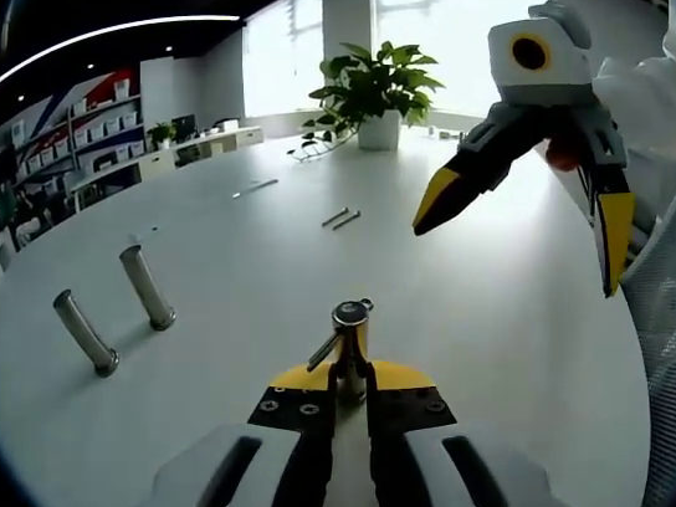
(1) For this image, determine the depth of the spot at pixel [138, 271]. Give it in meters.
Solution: 0.144 m
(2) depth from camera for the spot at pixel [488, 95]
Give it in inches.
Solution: 67.9 in
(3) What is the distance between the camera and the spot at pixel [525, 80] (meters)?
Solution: 0.111 m
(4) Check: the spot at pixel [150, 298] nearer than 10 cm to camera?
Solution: no
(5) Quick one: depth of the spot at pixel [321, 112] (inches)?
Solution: 114.5 in
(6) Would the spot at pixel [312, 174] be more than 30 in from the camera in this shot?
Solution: no
